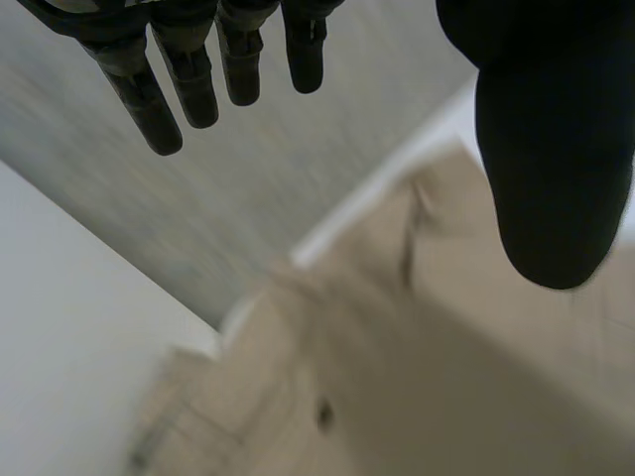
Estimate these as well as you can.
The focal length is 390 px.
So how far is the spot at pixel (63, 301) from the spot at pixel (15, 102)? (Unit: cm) around 25 centimeters
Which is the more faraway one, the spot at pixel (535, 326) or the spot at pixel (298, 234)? the spot at pixel (298, 234)
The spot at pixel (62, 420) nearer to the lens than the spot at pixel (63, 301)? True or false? true
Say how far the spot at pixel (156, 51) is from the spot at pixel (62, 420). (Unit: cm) around 41 centimeters
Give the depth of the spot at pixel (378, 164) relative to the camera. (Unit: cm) around 58 centimeters
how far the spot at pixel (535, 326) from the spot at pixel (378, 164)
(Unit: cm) around 41 centimeters
